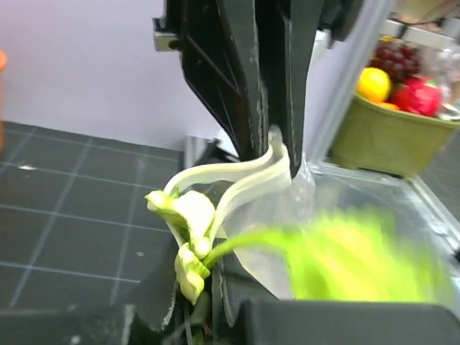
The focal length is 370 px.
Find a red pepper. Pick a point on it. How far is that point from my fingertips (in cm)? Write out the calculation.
Where the fingertips would meet: at (201, 245), depth: about 14.9 cm
Red pepper: at (417, 95), depth: about 76.8 cm
Ahead = object depth - fingertip depth = 76.8 - 14.9 = 61.9 cm
Right of the fingertips: about 44.7 cm
Down from the fingertips: about -24.1 cm
Distance = sqrt(ahead^2 + right^2 + down^2) = sqrt(61.9^2 + 44.7^2 + (-24.1)^2) = 80.1 cm
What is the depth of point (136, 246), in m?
0.517
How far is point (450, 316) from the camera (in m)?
0.034
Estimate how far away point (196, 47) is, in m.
0.177
